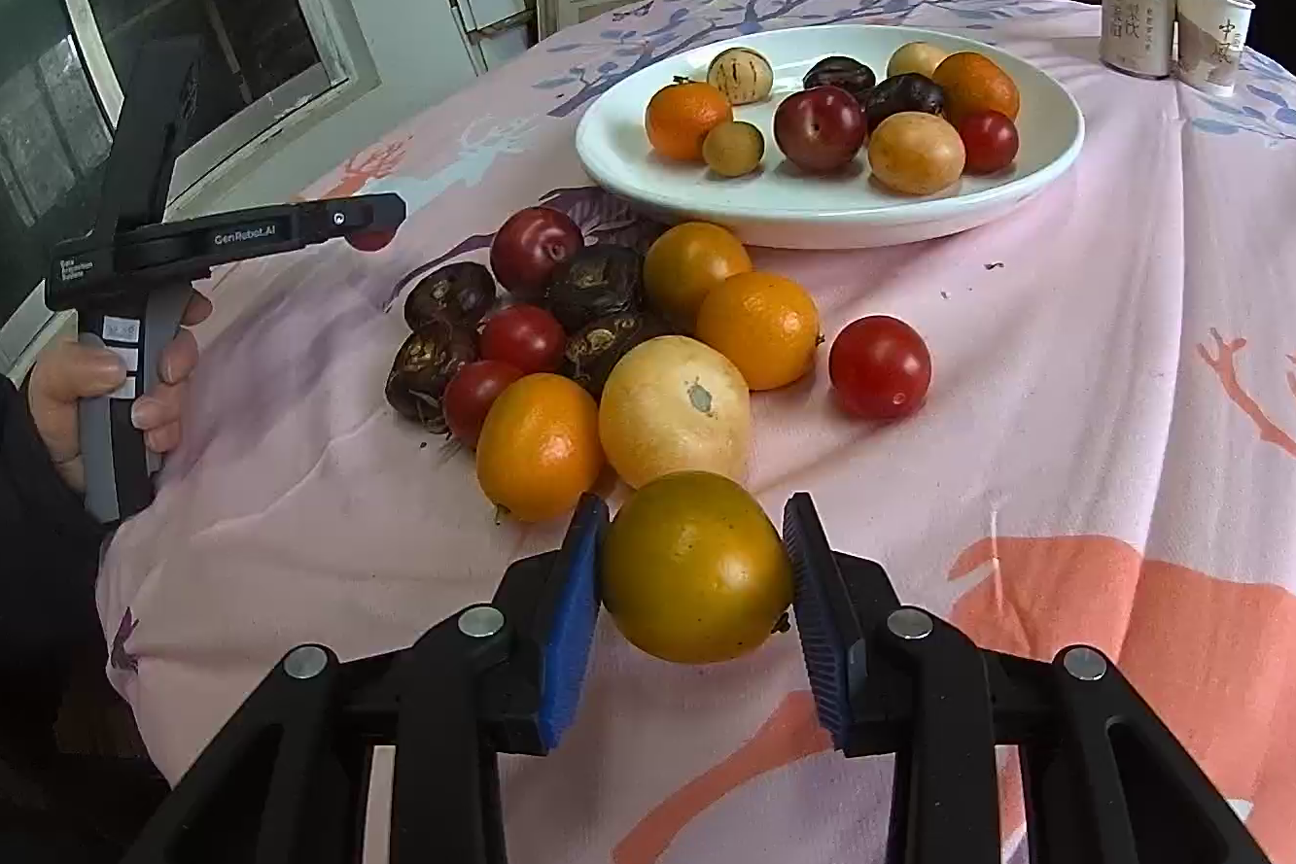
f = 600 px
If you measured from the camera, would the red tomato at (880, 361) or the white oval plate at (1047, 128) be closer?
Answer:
The closer one is the red tomato.
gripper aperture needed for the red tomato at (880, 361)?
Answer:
Around 1.1 in, I'd say.
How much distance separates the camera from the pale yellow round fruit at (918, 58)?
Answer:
11.2 in or so.
